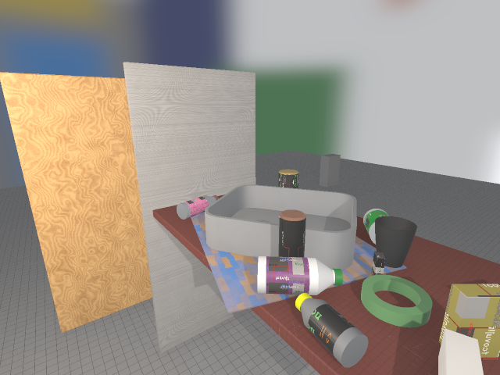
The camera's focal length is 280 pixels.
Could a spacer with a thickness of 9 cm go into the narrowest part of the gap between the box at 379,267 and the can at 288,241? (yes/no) Yes.
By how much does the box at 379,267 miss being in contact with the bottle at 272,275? 8 cm.
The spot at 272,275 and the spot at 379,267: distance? 22 cm.
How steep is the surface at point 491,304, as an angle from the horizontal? 90 deg.
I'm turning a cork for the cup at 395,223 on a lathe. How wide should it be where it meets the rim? 8 cm.
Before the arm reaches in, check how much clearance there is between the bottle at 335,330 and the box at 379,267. 16 cm.
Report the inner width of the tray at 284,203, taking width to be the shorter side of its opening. 28 cm.
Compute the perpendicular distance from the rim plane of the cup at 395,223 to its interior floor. 9 cm.
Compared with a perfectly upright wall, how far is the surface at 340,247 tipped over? 0 deg.
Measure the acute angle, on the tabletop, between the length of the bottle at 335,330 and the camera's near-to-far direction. 27 deg.
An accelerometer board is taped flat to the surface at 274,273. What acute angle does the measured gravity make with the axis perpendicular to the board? 53 deg.
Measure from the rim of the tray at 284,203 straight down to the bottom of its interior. 8 cm.
